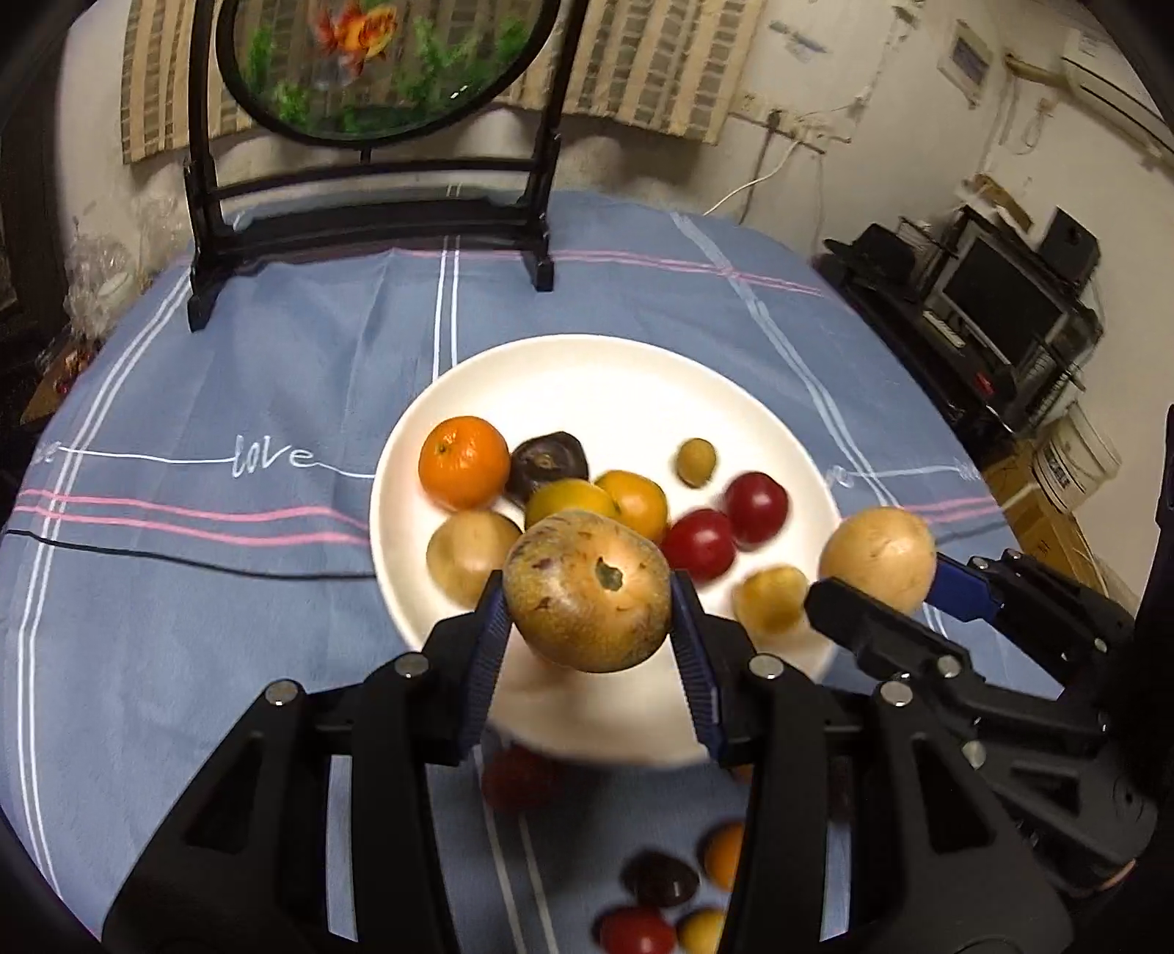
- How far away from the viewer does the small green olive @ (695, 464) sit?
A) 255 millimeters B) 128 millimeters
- A
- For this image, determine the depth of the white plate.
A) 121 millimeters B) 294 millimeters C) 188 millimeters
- B
